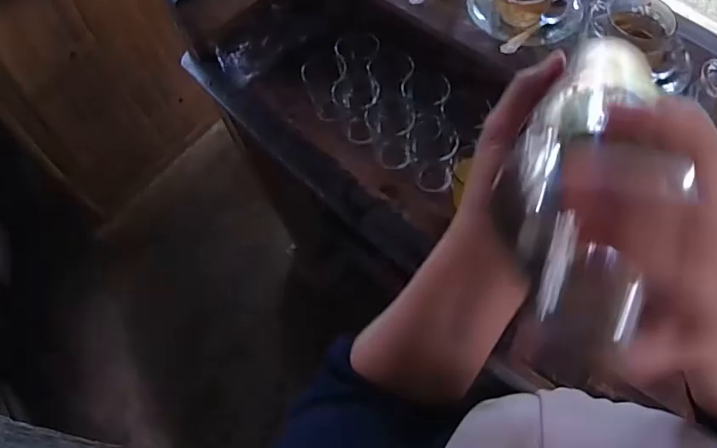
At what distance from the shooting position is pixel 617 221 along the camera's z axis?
0.15 m

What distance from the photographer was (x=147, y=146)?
161.3 centimetres

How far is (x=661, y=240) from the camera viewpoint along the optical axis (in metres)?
0.14

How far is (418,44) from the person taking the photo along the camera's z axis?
2.369 ft

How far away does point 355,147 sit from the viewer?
687 millimetres
